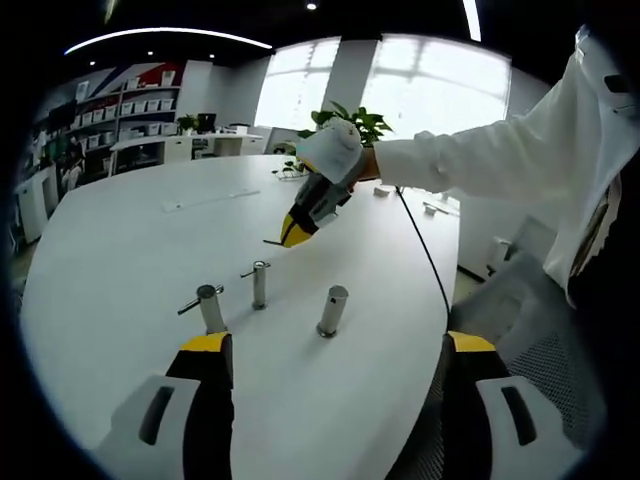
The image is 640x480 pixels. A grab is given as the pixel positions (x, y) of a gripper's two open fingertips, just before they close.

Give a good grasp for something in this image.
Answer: [[314, 304], [350, 317]]

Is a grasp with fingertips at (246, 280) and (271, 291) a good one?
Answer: Yes

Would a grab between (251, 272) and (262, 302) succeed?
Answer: Yes

